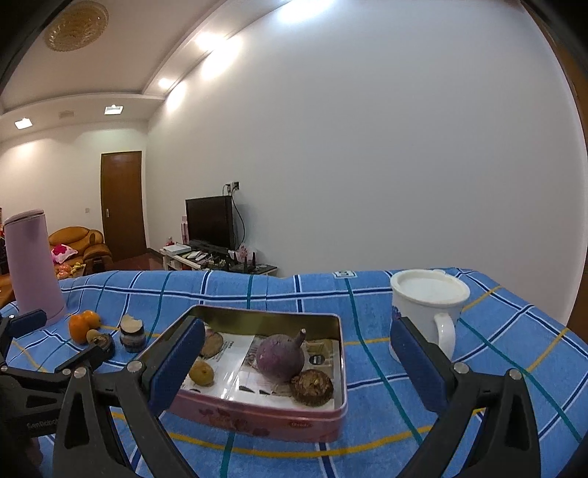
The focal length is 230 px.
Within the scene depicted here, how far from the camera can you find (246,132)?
1645mm

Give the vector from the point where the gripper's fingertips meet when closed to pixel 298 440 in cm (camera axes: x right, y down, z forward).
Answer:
(0.0, 12.0, 1.2)

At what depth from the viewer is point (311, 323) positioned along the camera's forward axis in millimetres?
279

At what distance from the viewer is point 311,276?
367 millimetres

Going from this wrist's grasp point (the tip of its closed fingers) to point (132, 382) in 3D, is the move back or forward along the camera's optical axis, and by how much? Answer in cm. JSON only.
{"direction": "back", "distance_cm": 7.9}

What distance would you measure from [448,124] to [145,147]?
16.167 ft

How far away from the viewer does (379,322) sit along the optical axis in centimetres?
30.5

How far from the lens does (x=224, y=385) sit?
8.05 inches

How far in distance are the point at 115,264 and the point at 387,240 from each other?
14.164ft

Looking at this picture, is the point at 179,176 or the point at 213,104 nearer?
the point at 213,104

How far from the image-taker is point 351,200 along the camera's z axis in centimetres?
123.1

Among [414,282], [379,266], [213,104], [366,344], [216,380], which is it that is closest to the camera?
[216,380]

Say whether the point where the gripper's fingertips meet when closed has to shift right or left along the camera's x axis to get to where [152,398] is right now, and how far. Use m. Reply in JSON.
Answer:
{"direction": "left", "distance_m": 0.050}

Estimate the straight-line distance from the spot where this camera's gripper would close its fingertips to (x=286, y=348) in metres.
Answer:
0.099

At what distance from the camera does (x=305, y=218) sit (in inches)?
57.15

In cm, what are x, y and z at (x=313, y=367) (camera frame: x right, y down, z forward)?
(1.9, 13.2, 23.7)

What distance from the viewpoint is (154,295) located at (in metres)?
0.331

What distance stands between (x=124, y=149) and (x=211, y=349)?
16.002ft

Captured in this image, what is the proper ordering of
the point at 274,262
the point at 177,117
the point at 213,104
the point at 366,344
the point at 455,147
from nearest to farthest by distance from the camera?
the point at 366,344 → the point at 455,147 → the point at 274,262 → the point at 213,104 → the point at 177,117

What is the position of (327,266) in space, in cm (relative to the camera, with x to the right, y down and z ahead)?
(19.4, 8.2, 141.8)

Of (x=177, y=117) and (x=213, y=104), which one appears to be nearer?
(x=213, y=104)

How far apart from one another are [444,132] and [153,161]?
415.7 centimetres

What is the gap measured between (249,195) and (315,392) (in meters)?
1.714

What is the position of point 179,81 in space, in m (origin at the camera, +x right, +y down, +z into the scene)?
(-1.787, -2.626, 2.348)

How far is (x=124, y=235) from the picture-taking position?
11.324 ft

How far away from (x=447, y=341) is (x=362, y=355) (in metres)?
0.117

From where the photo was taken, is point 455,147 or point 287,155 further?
point 287,155
